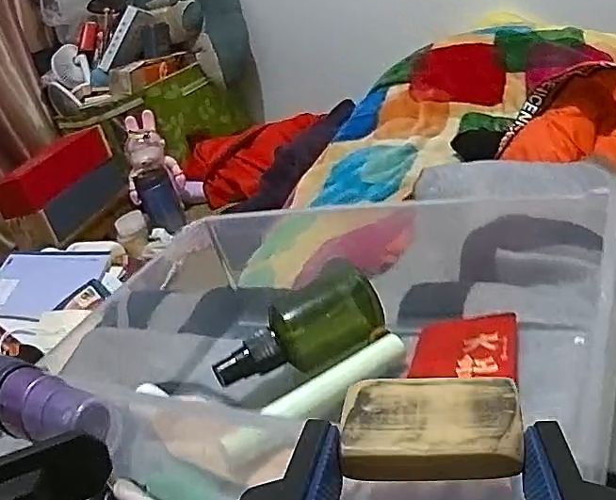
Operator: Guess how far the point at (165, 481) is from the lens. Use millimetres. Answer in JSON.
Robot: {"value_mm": 245}
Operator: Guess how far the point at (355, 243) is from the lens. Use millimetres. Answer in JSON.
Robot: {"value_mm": 325}
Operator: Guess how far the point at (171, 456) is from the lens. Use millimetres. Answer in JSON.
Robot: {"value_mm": 232}
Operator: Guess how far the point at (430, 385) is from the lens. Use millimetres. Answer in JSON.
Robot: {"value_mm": 128}
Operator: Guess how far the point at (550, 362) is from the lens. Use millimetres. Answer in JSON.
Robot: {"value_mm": 262}
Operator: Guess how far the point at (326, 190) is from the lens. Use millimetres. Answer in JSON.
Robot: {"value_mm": 799}
